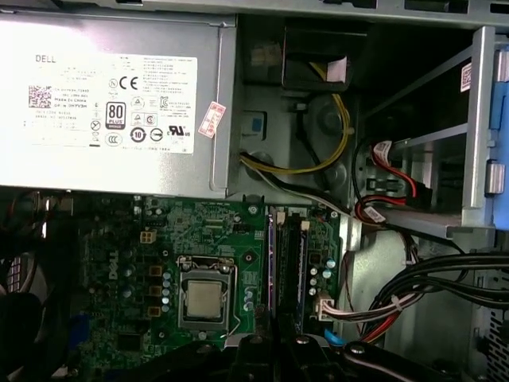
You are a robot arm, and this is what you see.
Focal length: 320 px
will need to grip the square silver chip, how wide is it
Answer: 0.030 meters
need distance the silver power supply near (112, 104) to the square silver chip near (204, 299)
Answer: 0.194 meters
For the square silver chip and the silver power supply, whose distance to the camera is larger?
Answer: the square silver chip
